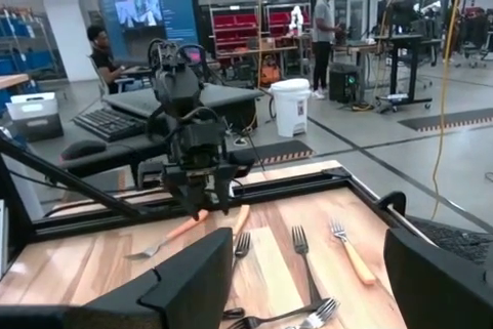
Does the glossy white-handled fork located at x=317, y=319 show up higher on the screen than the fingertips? No.
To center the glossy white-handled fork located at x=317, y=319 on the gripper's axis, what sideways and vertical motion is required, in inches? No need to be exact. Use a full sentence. The gripper should go 2 in to the right and 11 in down.
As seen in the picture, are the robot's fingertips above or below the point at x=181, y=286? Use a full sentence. In the picture, the robot's fingertips are above the point at x=181, y=286.
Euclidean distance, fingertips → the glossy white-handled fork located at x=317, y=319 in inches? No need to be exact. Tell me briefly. I'd put it at 16 in.
